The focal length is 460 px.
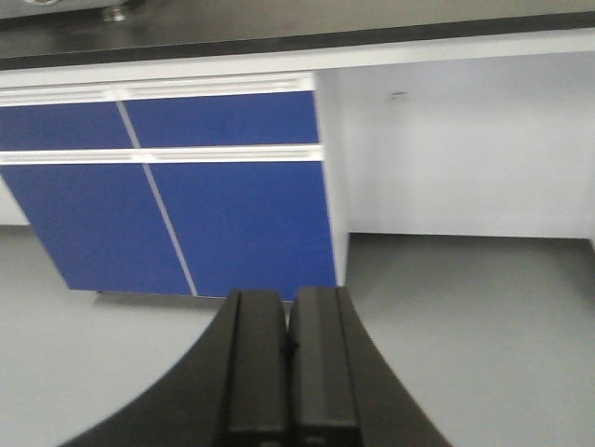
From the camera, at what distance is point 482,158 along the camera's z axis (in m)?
1.194

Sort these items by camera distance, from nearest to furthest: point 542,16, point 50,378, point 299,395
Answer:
1. point 299,395
2. point 542,16
3. point 50,378

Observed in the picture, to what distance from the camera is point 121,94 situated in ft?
2.868

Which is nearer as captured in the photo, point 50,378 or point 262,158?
point 262,158

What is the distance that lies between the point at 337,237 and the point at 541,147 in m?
0.555

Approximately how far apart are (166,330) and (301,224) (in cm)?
52.2

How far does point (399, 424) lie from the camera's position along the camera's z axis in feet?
0.228

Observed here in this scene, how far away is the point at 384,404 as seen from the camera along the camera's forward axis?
74mm

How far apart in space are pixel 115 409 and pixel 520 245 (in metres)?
1.149

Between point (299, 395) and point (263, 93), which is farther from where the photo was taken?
point (263, 93)

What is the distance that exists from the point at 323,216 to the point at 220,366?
896mm

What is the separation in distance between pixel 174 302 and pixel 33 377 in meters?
0.390

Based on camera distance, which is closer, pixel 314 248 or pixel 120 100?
pixel 120 100

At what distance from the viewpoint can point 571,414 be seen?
915 mm

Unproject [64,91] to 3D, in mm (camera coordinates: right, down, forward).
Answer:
(-440, -221, 896)

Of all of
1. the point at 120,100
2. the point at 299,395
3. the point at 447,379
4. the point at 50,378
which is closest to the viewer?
the point at 299,395

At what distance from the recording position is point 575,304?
1.127 meters

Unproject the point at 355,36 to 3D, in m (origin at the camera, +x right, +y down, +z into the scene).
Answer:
(0.103, -0.265, 0.725)

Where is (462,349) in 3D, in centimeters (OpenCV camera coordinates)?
(39.8, 33.4, 106.8)

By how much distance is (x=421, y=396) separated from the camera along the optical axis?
3.265ft

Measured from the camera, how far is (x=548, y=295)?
116.0cm

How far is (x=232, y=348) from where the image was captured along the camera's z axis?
9.1 centimetres

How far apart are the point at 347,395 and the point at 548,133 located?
48.37 inches
